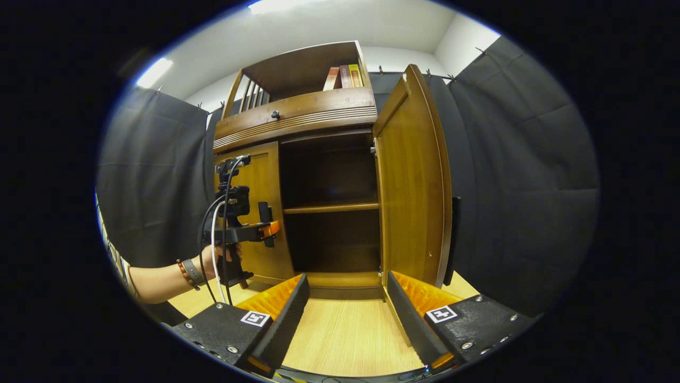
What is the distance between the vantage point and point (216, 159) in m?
0.486

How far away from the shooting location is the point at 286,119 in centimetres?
44.7

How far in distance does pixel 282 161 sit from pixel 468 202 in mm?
993

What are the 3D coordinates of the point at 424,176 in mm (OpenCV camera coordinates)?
(89, -23, 166)

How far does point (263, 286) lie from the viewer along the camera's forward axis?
0.576m

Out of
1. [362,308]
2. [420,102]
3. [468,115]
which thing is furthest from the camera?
[468,115]

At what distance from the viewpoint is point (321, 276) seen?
529 millimetres

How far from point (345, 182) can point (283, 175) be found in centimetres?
38.9

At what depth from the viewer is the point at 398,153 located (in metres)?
0.241

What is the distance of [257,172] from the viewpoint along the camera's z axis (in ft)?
1.553

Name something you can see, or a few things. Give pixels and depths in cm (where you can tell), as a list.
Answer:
- books [344,77]: 55.6 cm
- floor [345,335]

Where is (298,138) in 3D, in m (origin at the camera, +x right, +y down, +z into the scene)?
(-0.124, -0.189, 0.460)

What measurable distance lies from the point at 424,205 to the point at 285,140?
44.0 cm

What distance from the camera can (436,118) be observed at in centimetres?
12.8

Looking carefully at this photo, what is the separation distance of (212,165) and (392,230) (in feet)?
4.525

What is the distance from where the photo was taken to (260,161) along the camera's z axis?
470 mm

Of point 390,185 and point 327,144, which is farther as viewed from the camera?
point 327,144

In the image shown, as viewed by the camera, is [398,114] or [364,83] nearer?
[398,114]
